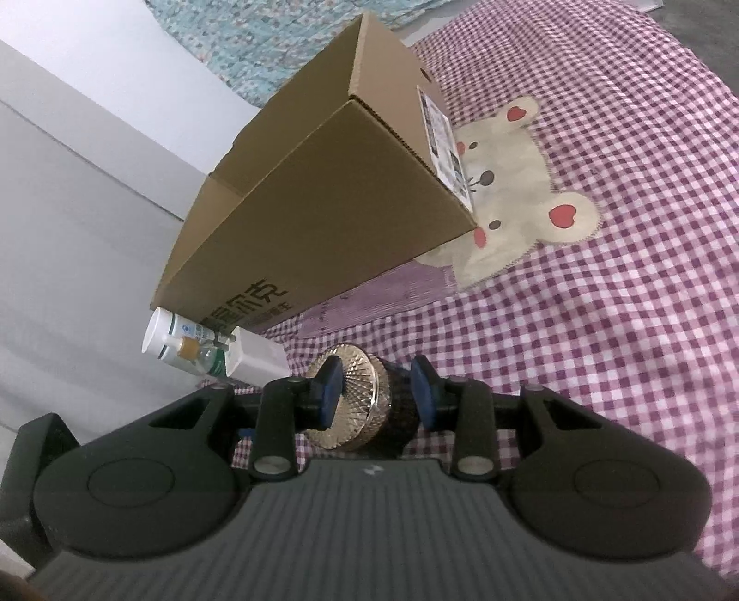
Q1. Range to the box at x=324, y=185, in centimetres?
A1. Its depth is about 19.0 centimetres.

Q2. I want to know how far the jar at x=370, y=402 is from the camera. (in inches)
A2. About 5.6 inches from the camera.

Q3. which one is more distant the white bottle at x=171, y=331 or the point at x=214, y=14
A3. The point at x=214, y=14, I'd say.

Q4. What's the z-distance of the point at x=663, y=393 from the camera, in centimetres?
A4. I'd estimate 10.8 centimetres.

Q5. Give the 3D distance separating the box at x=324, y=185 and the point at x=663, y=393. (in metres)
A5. Looks like 0.205 metres.

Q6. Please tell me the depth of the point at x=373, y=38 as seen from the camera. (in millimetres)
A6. Looks like 233 millimetres.

